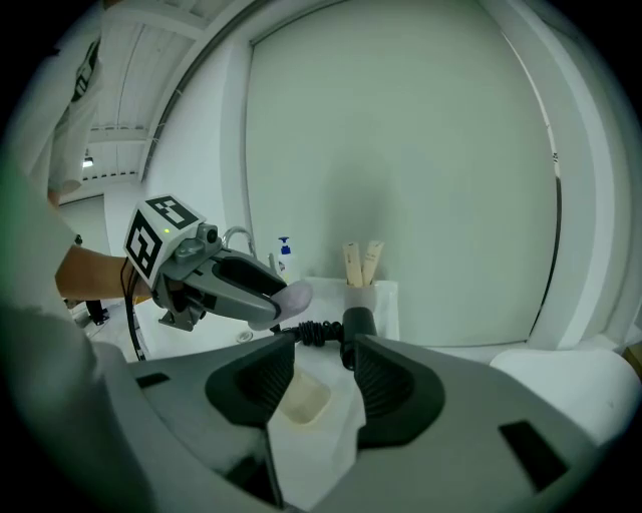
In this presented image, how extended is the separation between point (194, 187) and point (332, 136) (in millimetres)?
968

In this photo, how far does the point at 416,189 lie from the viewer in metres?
0.481

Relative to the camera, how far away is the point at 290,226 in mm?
743

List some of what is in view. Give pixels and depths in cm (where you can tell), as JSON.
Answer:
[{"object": "cream soap dish", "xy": [298, 396]}, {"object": "hair dryer", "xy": [356, 326], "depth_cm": 26.4}]

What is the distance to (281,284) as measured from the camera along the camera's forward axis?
198mm

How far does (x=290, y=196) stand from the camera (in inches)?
27.46

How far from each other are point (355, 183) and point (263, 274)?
529mm

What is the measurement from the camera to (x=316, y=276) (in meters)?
0.746

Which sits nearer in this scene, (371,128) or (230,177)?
(371,128)

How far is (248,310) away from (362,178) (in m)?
0.593

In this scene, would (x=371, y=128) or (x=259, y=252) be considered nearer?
(x=371, y=128)

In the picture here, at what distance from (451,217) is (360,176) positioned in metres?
0.382

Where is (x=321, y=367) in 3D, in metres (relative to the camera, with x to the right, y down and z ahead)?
(-0.002, 0.206, 0.248)

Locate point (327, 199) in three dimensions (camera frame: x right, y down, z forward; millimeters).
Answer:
(21, -249, 629)

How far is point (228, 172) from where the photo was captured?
0.680m

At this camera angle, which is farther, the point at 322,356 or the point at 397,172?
the point at 397,172

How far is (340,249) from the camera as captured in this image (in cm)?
66.6

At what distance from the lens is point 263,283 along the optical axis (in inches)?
7.92
